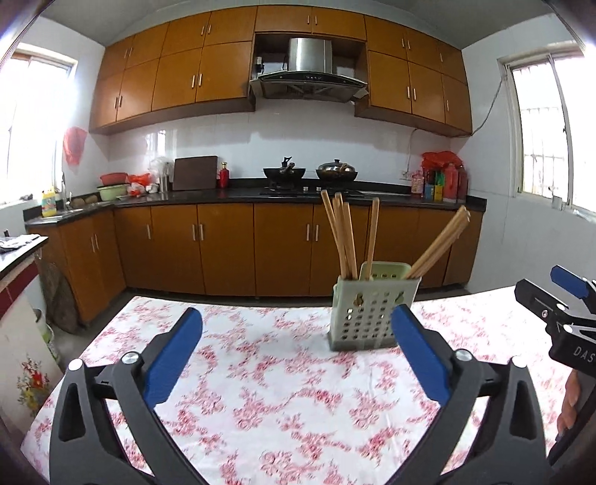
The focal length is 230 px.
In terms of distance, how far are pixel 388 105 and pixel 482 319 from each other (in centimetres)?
162.5

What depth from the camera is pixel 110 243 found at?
1.296 m

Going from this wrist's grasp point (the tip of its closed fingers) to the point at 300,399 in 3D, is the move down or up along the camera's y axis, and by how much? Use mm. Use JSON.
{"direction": "down", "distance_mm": 176}

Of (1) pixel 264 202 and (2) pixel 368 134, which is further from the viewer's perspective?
(2) pixel 368 134

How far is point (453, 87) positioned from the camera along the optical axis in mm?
1370

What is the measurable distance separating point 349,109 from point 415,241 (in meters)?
1.265

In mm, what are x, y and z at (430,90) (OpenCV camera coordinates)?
(1134, -1289, 1387)

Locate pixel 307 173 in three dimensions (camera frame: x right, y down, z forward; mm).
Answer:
(90, -589, 1898)

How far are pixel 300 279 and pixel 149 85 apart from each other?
6.454 ft

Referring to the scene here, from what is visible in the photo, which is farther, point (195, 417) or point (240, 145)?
point (240, 145)

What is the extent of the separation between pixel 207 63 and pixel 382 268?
1.838 m

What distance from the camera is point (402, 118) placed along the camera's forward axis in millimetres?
1607

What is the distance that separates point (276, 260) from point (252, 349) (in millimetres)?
1165

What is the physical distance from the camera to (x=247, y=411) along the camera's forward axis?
0.231m

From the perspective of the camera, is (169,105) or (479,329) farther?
(169,105)

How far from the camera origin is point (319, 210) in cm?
143.4

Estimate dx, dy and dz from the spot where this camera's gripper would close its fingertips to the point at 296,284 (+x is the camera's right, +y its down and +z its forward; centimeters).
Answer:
(-0.4, 25.2, 144.4)

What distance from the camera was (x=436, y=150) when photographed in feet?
6.179

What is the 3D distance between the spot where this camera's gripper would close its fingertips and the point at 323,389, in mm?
228

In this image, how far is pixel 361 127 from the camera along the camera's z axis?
5.941 feet

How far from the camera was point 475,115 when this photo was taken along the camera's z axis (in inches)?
55.27

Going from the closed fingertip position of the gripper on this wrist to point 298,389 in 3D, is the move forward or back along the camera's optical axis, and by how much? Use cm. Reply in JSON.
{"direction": "forward", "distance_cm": 14.4}

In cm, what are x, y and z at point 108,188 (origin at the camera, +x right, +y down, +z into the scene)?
(-165.6, -47.7, 147.5)

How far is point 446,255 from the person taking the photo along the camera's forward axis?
159.1 centimetres

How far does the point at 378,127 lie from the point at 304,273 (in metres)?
1.460

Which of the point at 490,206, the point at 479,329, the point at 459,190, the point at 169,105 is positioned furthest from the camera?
the point at 459,190

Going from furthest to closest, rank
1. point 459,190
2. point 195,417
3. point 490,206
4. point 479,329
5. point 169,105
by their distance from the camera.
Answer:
point 459,190
point 490,206
point 169,105
point 479,329
point 195,417
